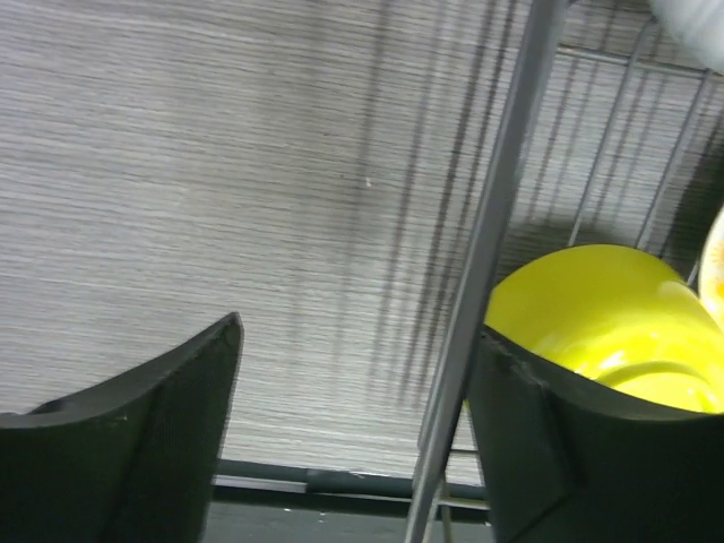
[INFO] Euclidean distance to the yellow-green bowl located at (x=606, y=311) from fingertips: 9 centimetres
